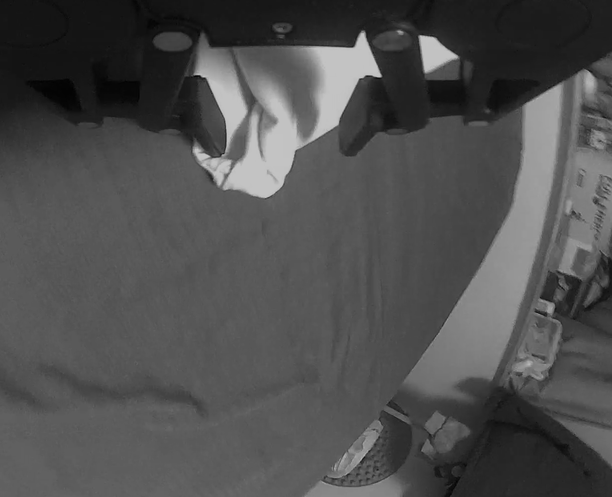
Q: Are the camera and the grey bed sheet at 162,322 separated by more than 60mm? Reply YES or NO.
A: YES.
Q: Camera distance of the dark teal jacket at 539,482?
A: 851mm.
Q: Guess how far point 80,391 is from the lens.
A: 122mm.
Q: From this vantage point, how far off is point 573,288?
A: 1171mm.
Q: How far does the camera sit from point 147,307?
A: 139mm.
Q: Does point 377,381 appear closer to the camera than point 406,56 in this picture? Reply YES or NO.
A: NO.
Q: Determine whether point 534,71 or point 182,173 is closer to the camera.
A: Point 534,71.
